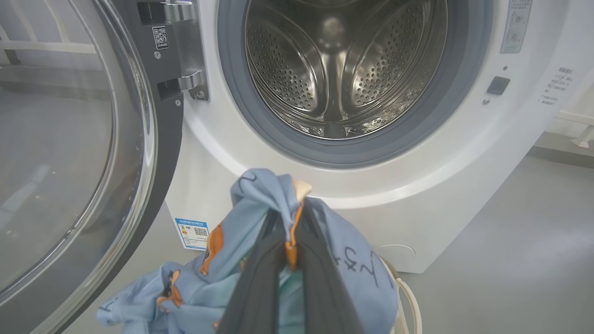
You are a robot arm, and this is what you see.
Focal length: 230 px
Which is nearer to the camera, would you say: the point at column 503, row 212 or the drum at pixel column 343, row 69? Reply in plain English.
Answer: In the depth comparison of the point at column 503, row 212 and the drum at pixel column 343, row 69, the closer one is the drum at pixel column 343, row 69.
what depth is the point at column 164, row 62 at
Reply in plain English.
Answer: Relative to the camera, the point at column 164, row 62 sits at a depth of 24.7 cm.
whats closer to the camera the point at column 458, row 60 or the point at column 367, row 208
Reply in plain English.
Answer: From the camera's viewpoint, the closer of the point at column 458, row 60 and the point at column 367, row 208 is the point at column 458, row 60.
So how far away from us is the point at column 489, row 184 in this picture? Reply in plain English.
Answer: The distance between the lens and the point at column 489, row 184 is 37.3 cm.
